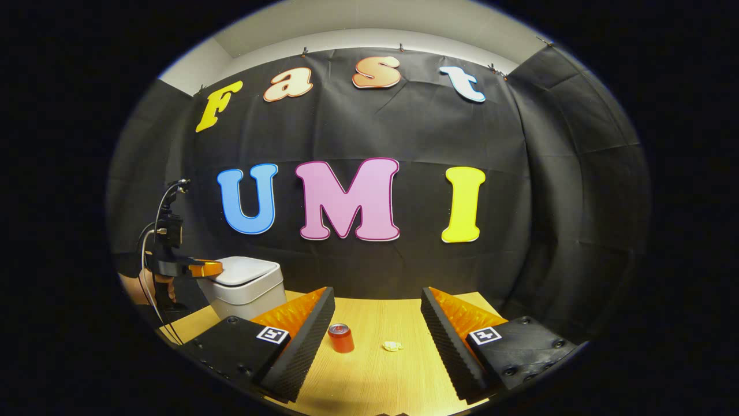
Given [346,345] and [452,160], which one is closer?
[346,345]

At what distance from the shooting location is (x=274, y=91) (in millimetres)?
588

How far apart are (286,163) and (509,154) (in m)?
0.936

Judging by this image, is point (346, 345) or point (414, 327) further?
point (414, 327)

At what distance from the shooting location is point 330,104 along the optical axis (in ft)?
1.984

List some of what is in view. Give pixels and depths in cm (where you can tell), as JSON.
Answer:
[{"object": "cable", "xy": [142, 257]}, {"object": "red pop can", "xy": [340, 338], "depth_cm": 36.7}, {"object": "small crumpled paper", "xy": [392, 346], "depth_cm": 41.3}, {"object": "light wooden table", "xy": [375, 375]}, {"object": "bin lid", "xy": [245, 270]}]

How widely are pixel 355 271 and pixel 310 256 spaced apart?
18.7 cm

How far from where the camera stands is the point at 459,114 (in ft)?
1.966

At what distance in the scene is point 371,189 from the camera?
62.3cm

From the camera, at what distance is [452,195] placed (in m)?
0.628

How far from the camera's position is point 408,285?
0.691 m

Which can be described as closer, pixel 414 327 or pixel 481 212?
pixel 414 327

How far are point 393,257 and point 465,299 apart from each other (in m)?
0.408

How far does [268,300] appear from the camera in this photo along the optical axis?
0.350 meters

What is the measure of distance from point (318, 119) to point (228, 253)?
2.528ft

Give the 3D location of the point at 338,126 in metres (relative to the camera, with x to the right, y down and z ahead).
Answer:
(-0.122, -0.362, 0.614)

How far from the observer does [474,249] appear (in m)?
0.656

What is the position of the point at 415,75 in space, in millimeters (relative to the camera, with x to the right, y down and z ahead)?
(196, -689, 585)
